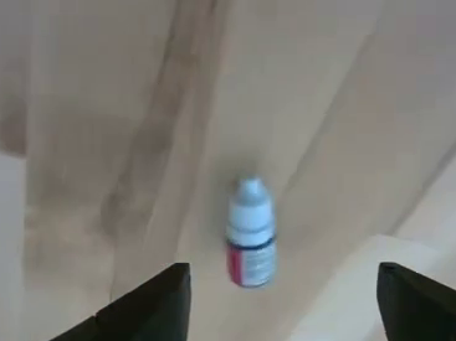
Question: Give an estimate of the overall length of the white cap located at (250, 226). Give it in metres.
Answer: Approx. 0.024 m.

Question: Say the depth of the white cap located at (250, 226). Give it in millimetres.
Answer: Approx. 140 mm.

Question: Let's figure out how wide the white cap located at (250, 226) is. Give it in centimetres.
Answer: Approx. 1.5 cm.

